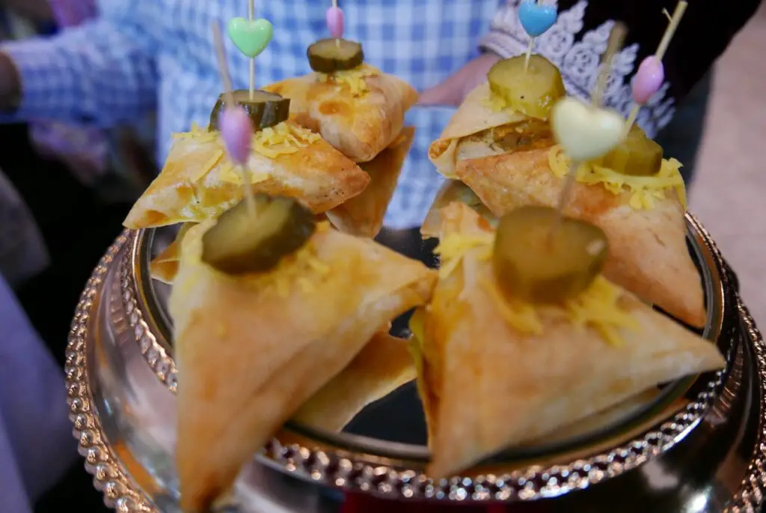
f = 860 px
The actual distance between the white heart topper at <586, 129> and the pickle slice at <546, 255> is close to 3.8 cm.
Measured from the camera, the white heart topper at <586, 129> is 23.6 cm away.
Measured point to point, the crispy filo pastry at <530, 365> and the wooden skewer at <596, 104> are 8.1 cm apart.
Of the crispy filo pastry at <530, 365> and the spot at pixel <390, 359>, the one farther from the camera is the spot at pixel <390, 359>.
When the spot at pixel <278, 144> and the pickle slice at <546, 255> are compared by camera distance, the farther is the spot at pixel <278, 144>.
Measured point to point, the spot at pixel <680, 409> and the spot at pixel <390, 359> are 9.6 cm apart.
